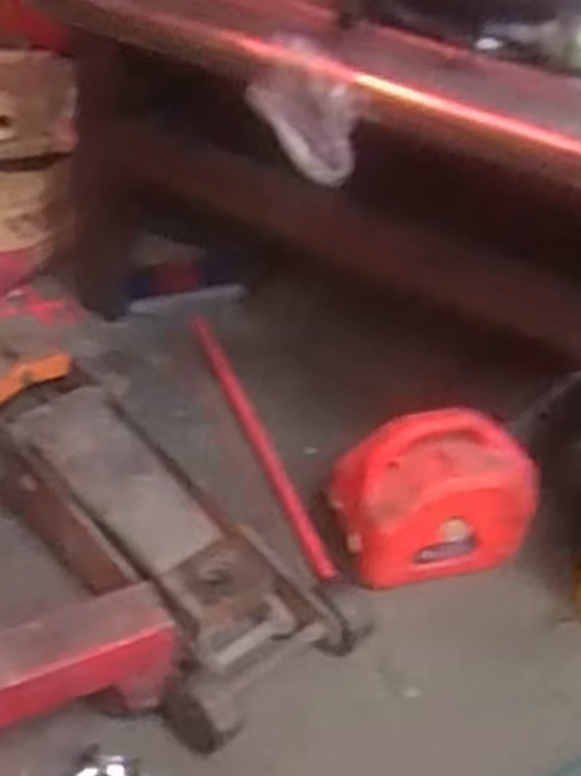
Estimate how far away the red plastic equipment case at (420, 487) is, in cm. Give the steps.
Edges: (326, 497), (539, 497)
Physical span ≈ 28.3 cm
Span in the image = 539 - 326 = 213 px
Focal length ≈ 1060 px
Depth = focal length × physical span / span in the image = 1060 × 28.3 / 213 = 140.8 cm
